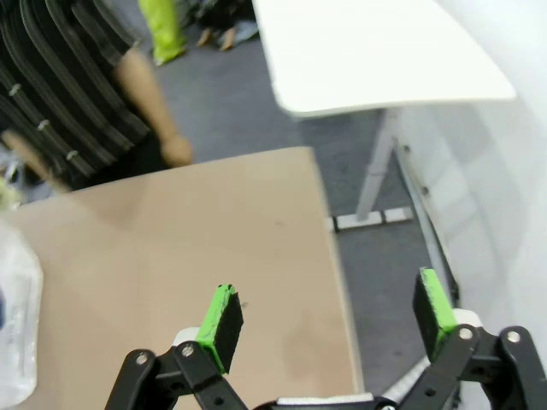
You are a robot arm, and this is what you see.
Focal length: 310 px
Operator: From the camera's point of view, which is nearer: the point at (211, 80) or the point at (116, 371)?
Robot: the point at (116, 371)
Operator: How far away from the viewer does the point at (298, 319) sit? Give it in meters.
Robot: 0.41 m
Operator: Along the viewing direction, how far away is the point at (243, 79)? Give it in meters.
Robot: 2.14 m
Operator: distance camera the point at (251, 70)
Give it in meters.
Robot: 2.19 m
